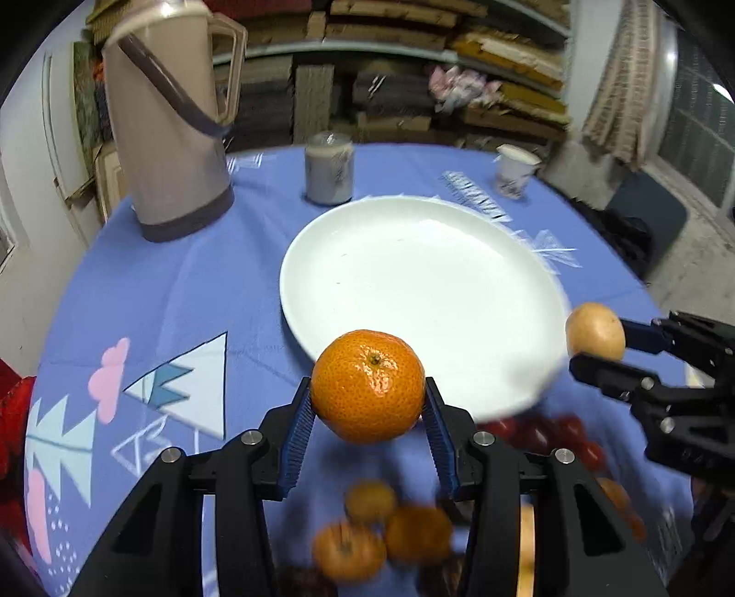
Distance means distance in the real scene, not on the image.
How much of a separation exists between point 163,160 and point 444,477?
38.0 centimetres

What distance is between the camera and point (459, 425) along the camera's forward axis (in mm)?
82

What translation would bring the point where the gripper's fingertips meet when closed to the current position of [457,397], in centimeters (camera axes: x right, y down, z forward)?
(6.2, 2.5, 5.5)

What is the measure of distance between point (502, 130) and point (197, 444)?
5.322 feet

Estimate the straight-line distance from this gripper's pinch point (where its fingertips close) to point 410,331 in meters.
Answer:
0.104

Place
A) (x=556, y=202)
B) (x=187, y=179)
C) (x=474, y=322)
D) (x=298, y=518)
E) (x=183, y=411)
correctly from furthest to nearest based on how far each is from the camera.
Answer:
(x=556, y=202)
(x=187, y=179)
(x=474, y=322)
(x=183, y=411)
(x=298, y=518)

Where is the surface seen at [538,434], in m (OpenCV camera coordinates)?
(0.109, 0.078, 0.146)

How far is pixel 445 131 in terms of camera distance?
46.01 inches

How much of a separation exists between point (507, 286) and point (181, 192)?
0.396 metres

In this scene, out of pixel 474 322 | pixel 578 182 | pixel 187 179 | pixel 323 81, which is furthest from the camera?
pixel 578 182

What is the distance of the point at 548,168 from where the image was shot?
1363mm

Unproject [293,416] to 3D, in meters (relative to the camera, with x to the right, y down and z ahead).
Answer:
(-0.025, 0.034, 0.086)

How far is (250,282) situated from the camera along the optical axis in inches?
10.09

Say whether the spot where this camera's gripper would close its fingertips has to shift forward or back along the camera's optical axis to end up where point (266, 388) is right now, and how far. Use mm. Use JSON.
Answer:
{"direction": "forward", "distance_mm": 59}

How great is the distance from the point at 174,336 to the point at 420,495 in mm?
234

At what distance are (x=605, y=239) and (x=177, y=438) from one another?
4.399 ft

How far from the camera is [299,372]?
20.0 centimetres

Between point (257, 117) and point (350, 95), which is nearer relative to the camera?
point (257, 117)

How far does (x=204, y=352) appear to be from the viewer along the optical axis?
0.666ft

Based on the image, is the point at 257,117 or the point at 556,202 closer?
the point at 556,202

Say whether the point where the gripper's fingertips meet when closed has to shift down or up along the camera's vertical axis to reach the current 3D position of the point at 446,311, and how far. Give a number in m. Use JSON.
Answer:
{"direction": "up", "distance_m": 0.036}

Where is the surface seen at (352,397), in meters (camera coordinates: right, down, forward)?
(-0.006, 0.029, 0.093)

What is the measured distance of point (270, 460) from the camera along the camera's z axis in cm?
6.7

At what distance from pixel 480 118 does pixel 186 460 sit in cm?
147.6

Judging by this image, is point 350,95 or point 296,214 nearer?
point 296,214

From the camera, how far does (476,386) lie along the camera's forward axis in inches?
7.59

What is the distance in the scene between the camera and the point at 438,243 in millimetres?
303
